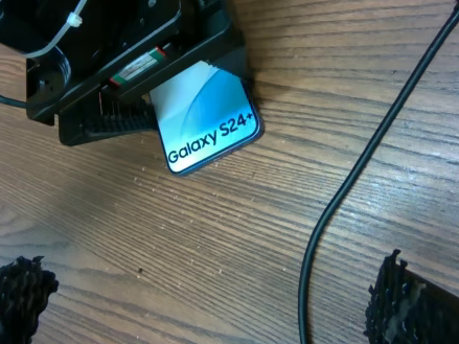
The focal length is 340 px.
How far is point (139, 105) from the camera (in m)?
0.249
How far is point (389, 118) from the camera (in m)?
0.184
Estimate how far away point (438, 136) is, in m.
0.173
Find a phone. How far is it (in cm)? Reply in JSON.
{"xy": [209, 122], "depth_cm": 23.3}
